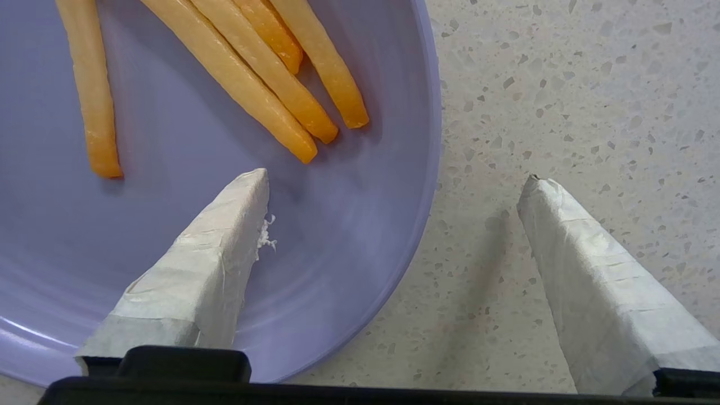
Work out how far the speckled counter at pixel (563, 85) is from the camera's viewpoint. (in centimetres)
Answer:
11.8
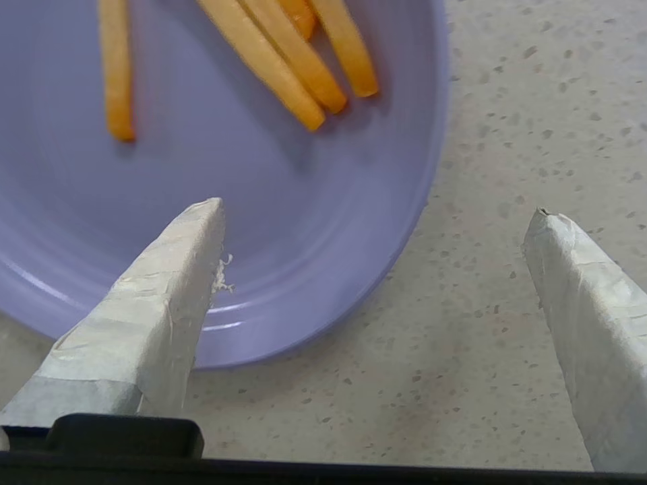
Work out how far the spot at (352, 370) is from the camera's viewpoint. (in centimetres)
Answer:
19.5
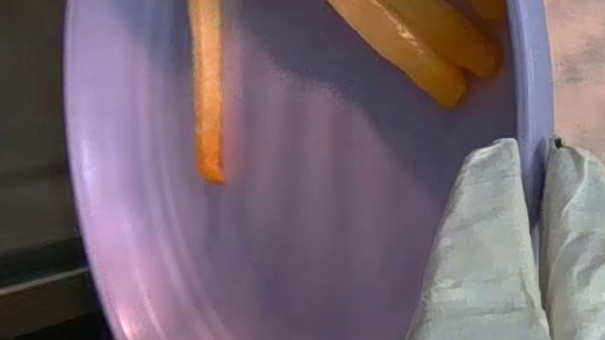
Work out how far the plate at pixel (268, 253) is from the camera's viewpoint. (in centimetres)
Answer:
23.3
